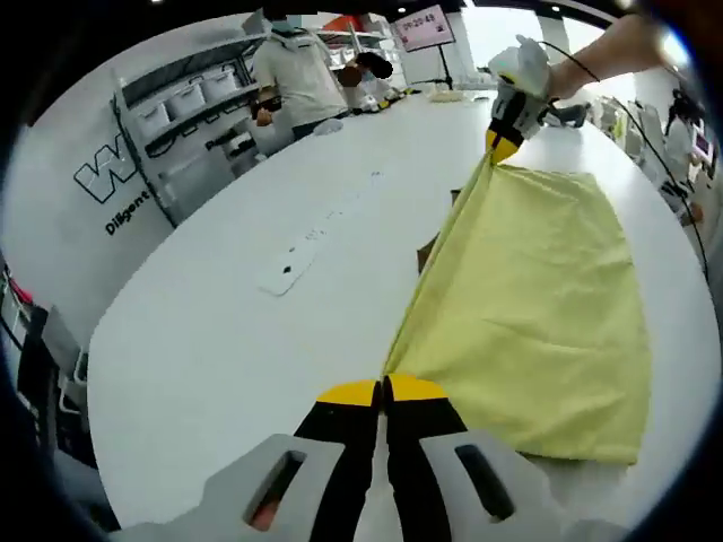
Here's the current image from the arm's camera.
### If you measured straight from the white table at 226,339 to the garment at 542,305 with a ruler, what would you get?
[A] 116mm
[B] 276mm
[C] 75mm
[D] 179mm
[B]

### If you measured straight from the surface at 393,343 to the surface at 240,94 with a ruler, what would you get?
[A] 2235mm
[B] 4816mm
[A]

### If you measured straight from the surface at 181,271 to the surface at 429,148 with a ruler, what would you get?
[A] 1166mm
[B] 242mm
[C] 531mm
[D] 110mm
[C]

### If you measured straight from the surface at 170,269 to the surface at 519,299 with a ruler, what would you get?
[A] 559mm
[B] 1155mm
[A]

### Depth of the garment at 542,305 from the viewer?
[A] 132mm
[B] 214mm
[A]

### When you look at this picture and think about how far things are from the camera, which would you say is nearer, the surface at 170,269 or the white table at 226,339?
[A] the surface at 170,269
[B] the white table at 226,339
[B]

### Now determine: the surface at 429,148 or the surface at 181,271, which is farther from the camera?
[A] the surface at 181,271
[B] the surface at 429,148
[B]

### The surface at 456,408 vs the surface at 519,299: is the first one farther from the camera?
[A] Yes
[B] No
[B]

